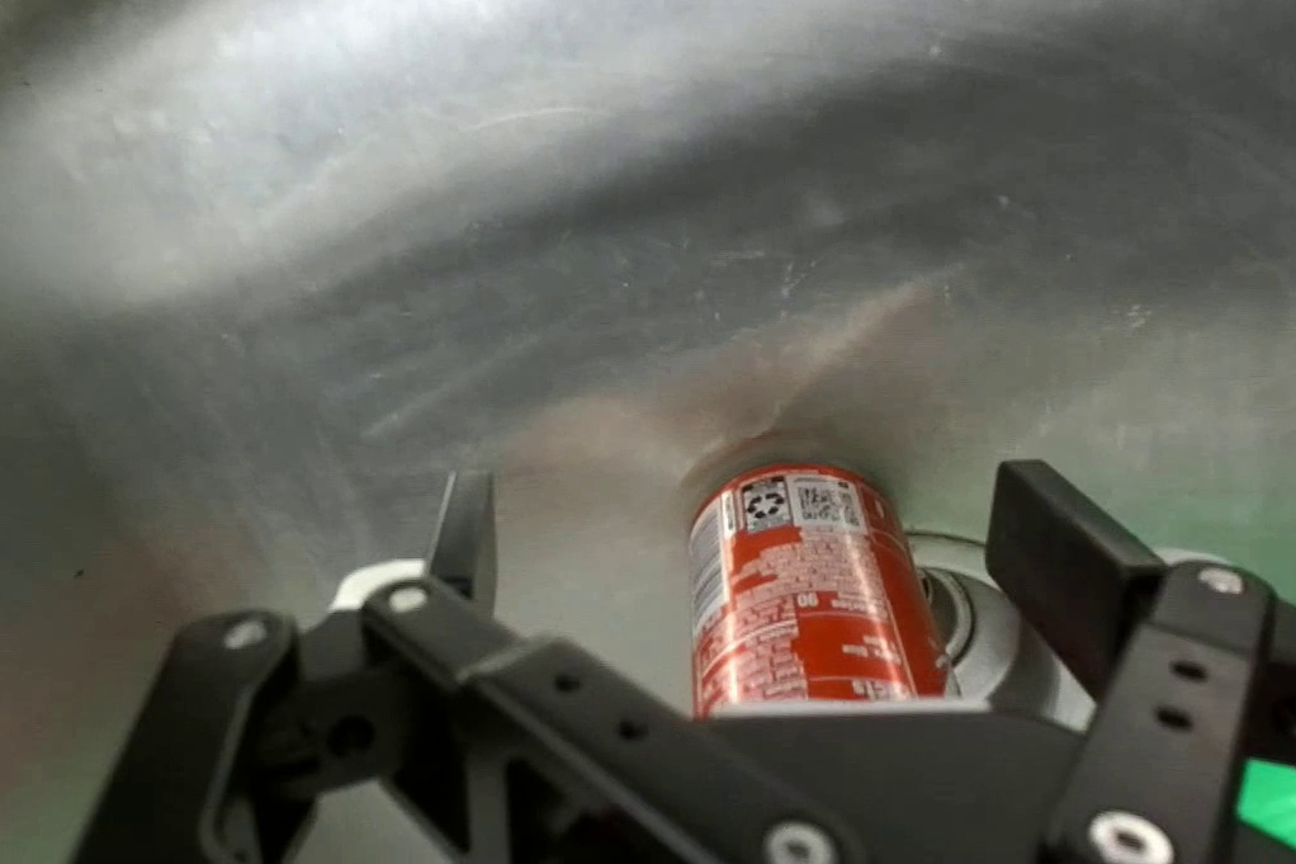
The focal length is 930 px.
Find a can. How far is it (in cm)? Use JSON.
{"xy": [816, 631], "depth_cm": 18.4}
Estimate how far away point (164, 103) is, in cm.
21.4
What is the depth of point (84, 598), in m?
0.210
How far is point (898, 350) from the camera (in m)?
0.223
